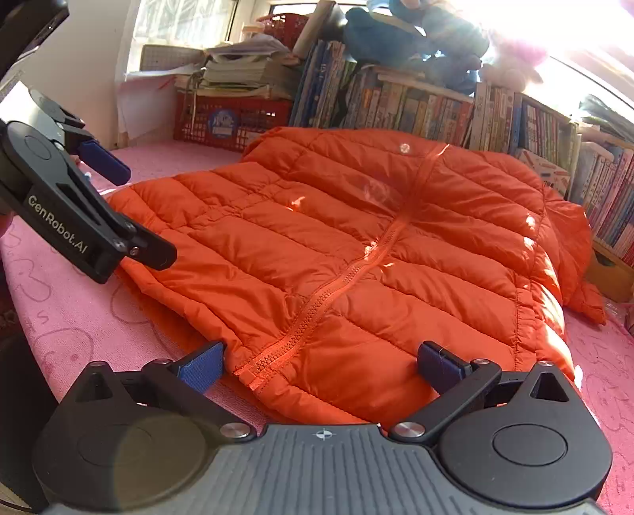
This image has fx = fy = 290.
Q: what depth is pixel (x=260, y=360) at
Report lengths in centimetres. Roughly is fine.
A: about 15 centimetres
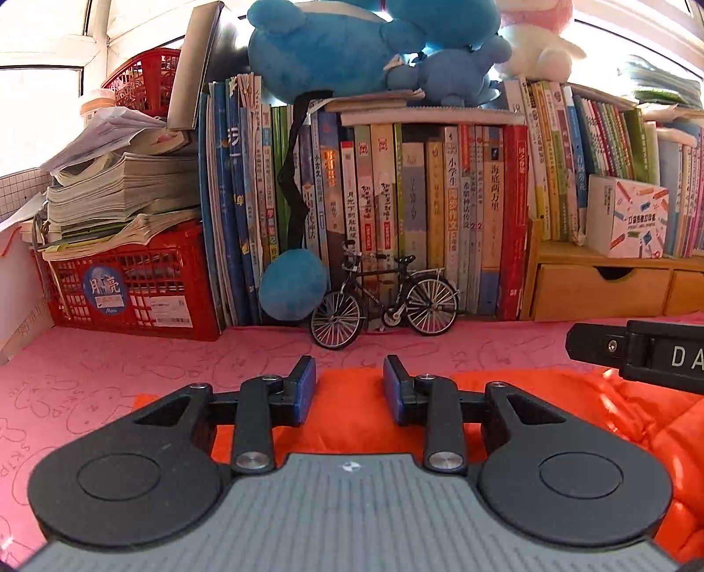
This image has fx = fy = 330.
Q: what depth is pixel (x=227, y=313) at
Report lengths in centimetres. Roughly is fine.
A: about 37 centimetres
